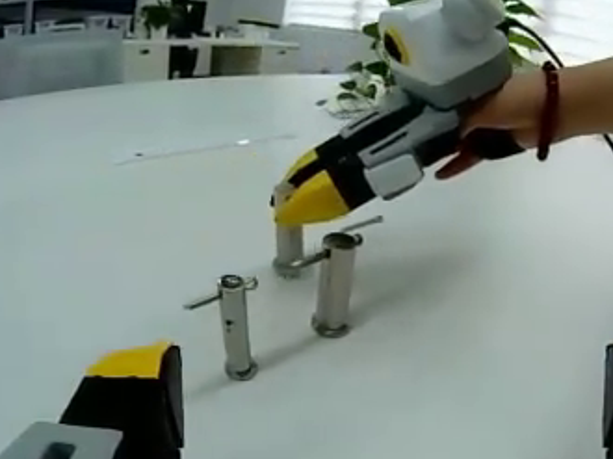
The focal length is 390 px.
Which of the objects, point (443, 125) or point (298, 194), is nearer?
point (443, 125)

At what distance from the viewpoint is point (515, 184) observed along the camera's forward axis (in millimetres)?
511

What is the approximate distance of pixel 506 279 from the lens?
0.986 ft

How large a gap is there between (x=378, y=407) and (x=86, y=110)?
76.0cm

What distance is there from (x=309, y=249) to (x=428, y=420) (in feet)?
0.58

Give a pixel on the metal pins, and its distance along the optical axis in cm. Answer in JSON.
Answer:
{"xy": [333, 281], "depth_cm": 22.2}

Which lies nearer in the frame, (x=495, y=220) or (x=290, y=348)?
(x=290, y=348)

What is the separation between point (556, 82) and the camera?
19.6 centimetres

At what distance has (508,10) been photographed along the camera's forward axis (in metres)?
0.67

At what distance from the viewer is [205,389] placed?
19.8 centimetres

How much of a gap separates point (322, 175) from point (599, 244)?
341 mm

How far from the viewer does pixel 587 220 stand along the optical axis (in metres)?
0.41

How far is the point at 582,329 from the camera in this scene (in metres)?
0.24

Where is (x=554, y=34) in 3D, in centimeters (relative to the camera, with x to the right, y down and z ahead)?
(147.8, -117.8, 182.2)

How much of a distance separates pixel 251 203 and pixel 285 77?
0.96 m

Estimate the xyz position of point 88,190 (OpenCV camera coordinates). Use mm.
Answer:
(-243, -34, 384)

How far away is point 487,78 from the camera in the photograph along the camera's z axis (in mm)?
204

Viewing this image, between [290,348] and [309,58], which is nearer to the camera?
[290,348]
